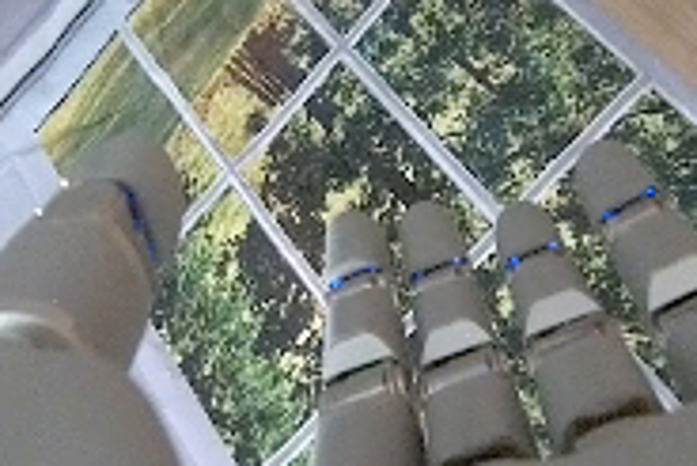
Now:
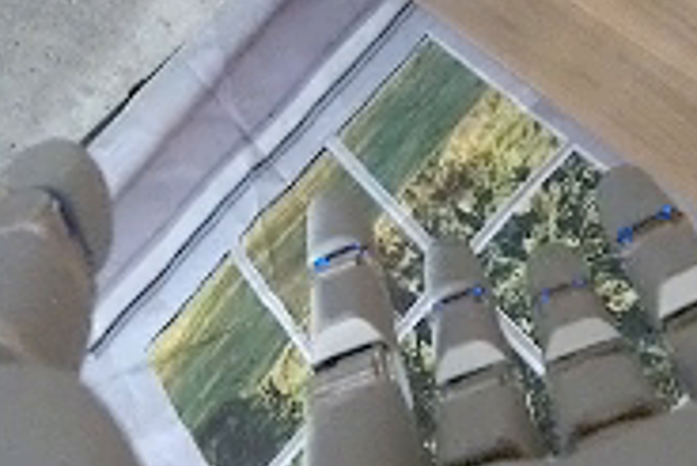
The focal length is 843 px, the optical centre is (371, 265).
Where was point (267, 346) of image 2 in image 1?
[159, 125]
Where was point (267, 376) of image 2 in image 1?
[158, 155]
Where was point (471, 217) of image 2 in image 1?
out of view
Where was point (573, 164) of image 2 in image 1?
out of view
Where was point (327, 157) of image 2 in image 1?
out of view
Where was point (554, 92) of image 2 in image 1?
out of view
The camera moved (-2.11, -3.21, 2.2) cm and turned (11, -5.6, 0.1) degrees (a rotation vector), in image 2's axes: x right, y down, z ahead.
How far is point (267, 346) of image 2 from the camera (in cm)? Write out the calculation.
In image 1: (159, 125)
Lens distortion: small, but non-square pixels can throw off triangulation
Depth by eye ~ 72.3 cm
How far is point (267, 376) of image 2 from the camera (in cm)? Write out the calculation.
In image 1: (158, 155)
Lens distortion: small, but non-square pixels can throw off triangulation
Depth by eye ~ 71.0 cm
